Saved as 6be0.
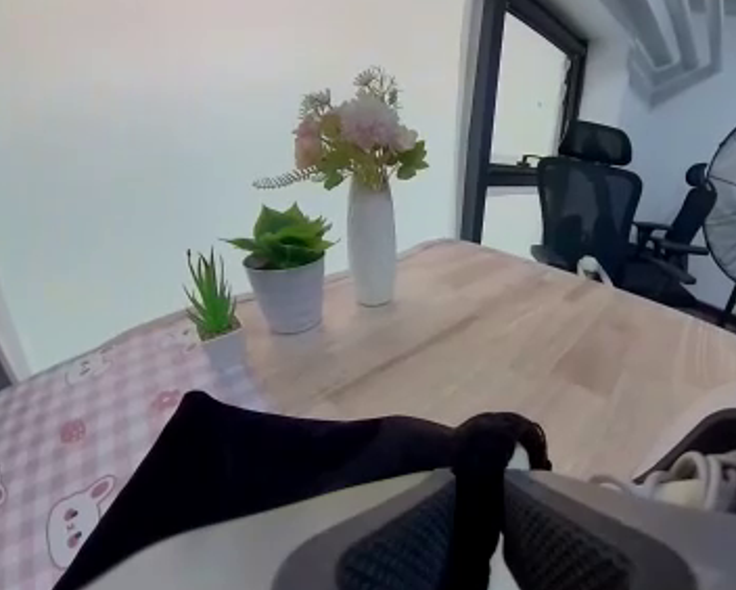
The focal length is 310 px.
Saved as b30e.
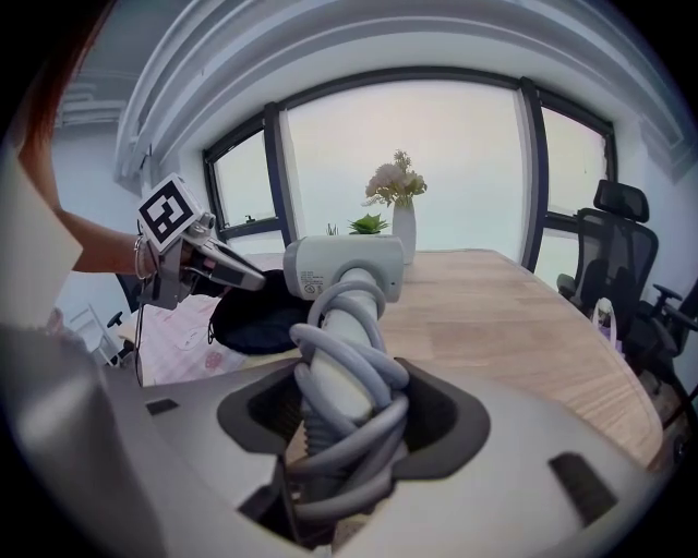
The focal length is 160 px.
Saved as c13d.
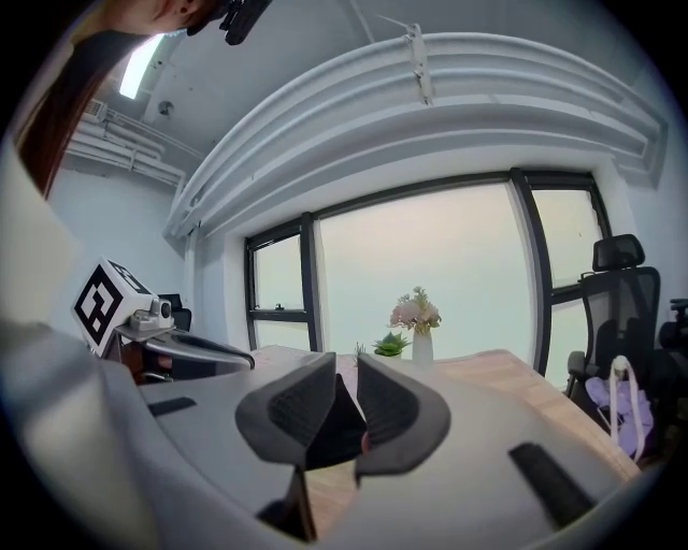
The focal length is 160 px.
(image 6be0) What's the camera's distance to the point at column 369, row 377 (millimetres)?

357

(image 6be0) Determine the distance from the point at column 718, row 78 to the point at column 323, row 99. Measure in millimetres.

3055

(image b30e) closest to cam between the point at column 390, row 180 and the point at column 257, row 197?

point at column 390, row 180

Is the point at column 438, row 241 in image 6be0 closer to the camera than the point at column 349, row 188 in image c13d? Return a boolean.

True

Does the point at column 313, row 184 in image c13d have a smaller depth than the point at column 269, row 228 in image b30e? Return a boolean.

True

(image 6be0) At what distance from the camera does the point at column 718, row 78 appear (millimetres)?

1171

